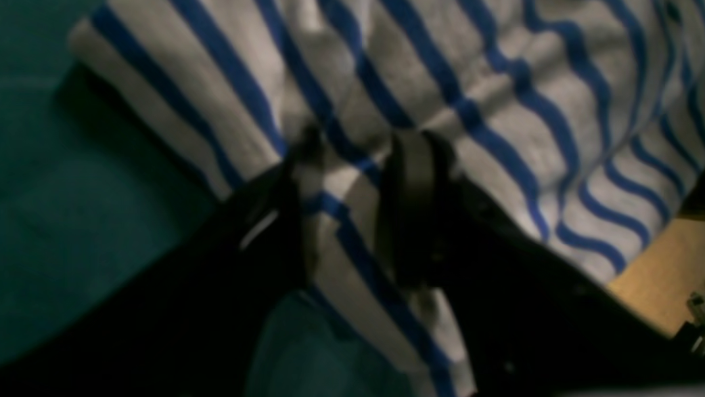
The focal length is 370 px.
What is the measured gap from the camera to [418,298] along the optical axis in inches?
4.36

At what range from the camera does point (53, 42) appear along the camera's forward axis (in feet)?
0.327

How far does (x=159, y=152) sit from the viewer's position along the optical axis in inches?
4.36

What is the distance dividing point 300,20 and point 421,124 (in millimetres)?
49

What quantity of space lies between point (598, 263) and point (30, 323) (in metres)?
0.200

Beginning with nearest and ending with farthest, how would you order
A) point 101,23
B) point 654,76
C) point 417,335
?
point 101,23, point 417,335, point 654,76

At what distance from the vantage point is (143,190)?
0.110 metres

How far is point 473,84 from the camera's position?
0.125 meters

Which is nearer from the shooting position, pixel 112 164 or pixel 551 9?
pixel 112 164

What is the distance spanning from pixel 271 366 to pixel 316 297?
0.030 meters

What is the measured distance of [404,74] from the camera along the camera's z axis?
0.383ft

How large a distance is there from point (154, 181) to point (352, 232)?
6.0 centimetres

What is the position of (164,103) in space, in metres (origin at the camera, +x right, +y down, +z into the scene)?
(-0.049, -0.025, 0.098)

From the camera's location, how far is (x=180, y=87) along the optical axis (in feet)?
0.316

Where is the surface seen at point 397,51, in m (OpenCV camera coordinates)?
(0.014, -0.047, 0.115)

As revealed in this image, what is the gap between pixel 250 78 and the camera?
101 mm

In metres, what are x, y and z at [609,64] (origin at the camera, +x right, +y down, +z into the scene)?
(0.102, -0.053, 0.139)

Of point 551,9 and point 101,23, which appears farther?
point 551,9

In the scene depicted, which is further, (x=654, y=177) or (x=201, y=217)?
(x=654, y=177)

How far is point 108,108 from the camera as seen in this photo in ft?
0.346

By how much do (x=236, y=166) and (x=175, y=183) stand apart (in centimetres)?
2.3

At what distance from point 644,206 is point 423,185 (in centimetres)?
12.9

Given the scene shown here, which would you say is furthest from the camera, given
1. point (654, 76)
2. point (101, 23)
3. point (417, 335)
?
point (654, 76)
